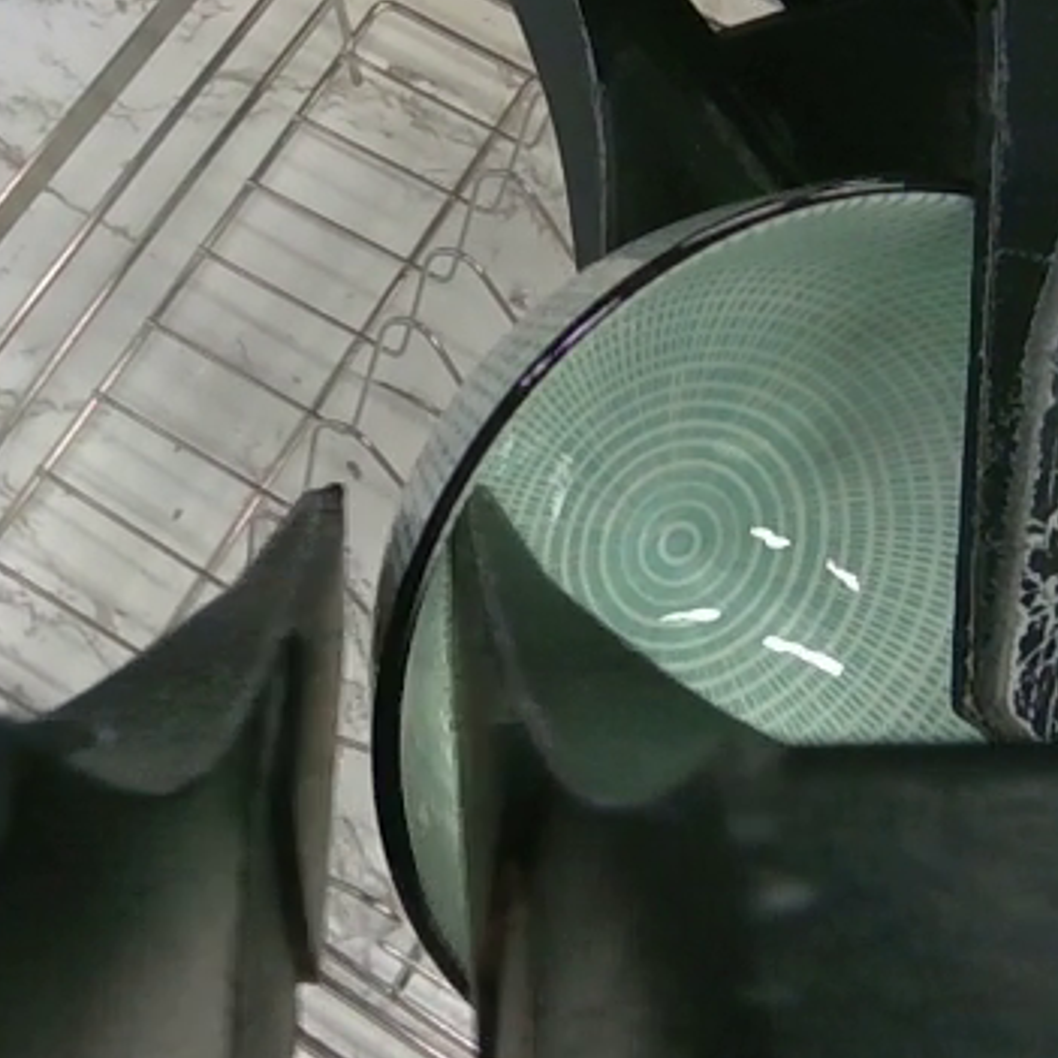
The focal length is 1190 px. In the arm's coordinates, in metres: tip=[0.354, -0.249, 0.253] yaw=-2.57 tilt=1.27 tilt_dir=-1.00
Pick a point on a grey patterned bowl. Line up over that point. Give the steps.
Grey patterned bowl: pixel (715, 435)
Where the gripper would land: (413, 712)
Gap right in the picture ≈ 0.043 m
Gap up in the picture ≈ 0.011 m
Picture right, in the arm's axes = (cos(yaw), sin(yaw)) = (cos(-2.57), sin(-2.57)) = (-0.841, -0.541)
Picture up, in the arm's axes = (-sin(yaw), cos(yaw)) = (0.541, -0.841)
Move = gap right × picture right + gap up × picture up = 0.043 × (-0.841, -0.541) + 0.011 × (0.541, -0.841) = (-0.030, -0.033) m
New position = tip + move = (0.354, -0.249) + (-0.030, -0.033) = (0.324, -0.282) m
Length of the move = √((-0.030)² + (-0.033)²) = 0.045 m
Already lined up (within 0.02 m)? 0.045 ≥ 0.02, so no
